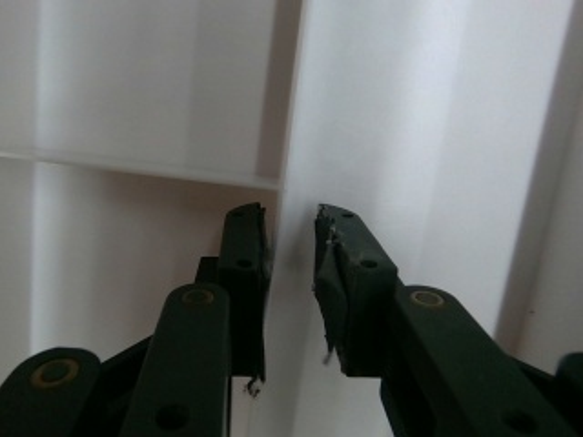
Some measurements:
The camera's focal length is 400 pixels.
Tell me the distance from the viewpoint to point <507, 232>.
11.5 cm
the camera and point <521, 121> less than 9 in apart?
yes
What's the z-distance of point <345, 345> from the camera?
7.7 cm
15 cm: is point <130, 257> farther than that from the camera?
no
